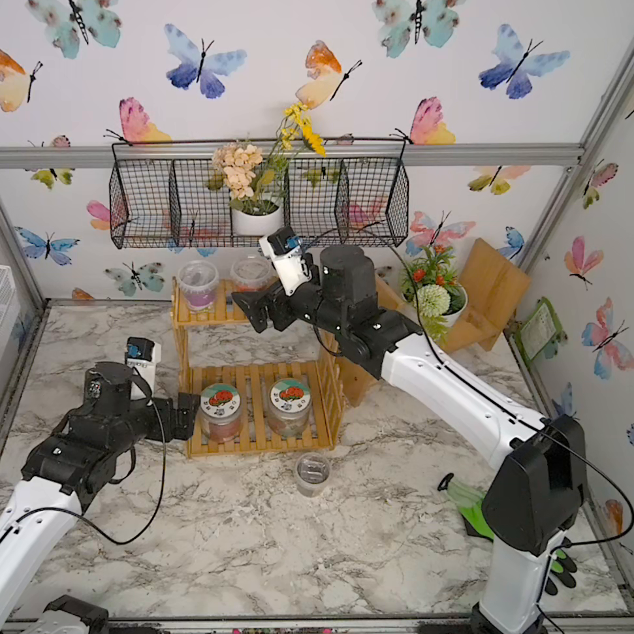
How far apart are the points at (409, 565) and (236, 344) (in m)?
0.58
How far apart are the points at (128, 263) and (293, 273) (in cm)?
59.6
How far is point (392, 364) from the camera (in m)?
0.59
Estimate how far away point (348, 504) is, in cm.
90.8
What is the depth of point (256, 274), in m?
0.80
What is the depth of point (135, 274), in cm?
120.6
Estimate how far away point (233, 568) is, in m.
0.84
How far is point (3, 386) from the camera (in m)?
1.13
